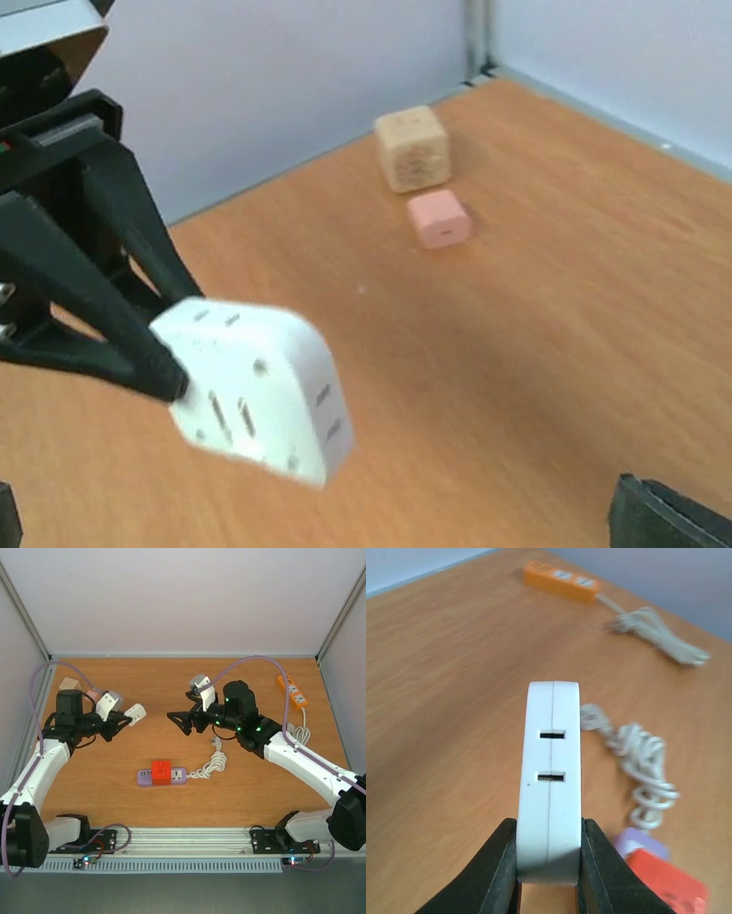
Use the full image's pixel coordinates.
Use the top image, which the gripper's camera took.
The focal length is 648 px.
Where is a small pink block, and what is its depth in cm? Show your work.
Position in the image: (438, 217)
Opposite edges: (429, 192), (452, 244)
Size in the image = √((452 − 429)² + (244 − 192)²) = 57 px
True size ≈ 5.0 cm
Distance = focal length × true size ÷ size in the image = 648 × 5.0 ÷ 57 = 56.8 cm
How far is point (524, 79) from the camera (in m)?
0.74
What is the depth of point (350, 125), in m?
0.77
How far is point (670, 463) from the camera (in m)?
0.37
